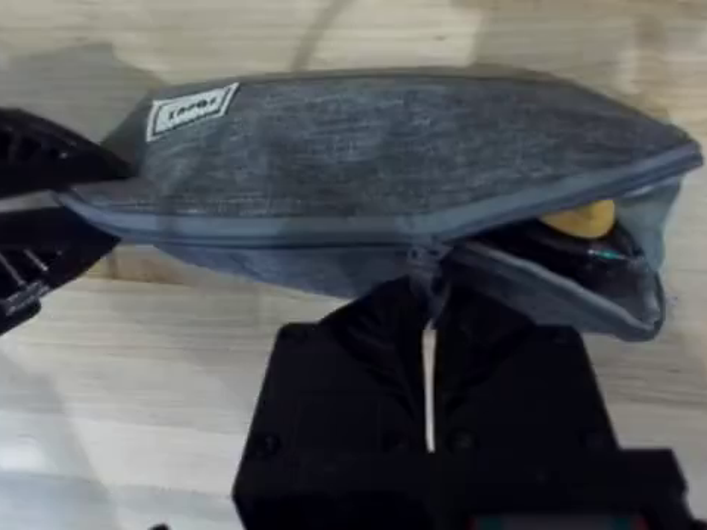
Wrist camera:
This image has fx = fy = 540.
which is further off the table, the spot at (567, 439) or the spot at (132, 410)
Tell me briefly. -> It's the spot at (567, 439).
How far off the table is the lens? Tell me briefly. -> It's 0.242 meters up.
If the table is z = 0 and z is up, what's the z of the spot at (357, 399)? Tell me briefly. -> It's 0.163 meters up.
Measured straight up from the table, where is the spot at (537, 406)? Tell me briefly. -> Its height is 0.162 meters.
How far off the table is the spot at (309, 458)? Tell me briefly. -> It's 0.178 meters up.
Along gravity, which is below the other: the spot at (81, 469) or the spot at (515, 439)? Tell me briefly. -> It's the spot at (81, 469).
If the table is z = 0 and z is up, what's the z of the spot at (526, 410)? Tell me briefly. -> It's 0.163 meters up.
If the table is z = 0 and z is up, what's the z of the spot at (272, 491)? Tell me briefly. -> It's 0.185 meters up.
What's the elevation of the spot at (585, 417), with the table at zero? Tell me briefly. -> Its height is 0.163 meters.
